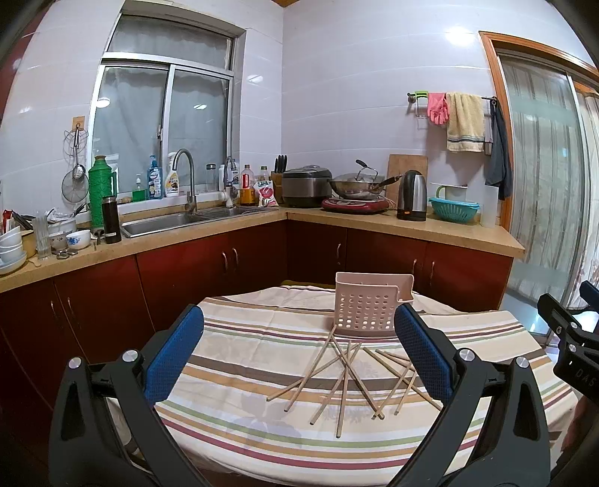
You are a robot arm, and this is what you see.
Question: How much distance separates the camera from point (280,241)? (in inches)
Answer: It's 48.1in away.

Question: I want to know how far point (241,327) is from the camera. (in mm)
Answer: 546mm from the camera.

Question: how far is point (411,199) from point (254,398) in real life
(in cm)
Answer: Best guess: 96.0cm.

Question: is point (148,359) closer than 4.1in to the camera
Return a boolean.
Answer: true

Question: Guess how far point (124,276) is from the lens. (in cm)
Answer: Depth: 61.0cm.

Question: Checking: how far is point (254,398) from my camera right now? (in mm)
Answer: Close to 335mm.

